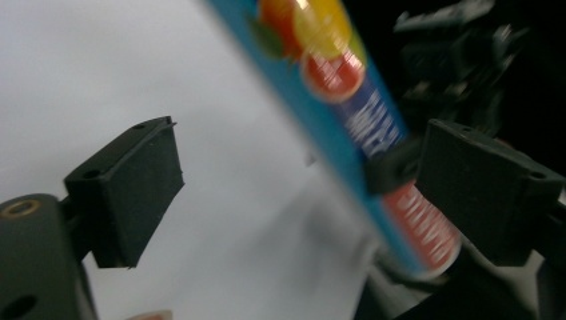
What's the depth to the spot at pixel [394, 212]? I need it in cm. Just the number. 17.5
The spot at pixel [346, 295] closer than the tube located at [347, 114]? No
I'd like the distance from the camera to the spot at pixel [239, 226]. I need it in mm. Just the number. 249
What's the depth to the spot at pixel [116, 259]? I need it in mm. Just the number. 71
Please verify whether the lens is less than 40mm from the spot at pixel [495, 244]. No
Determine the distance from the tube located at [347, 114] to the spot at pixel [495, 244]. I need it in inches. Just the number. 3.7
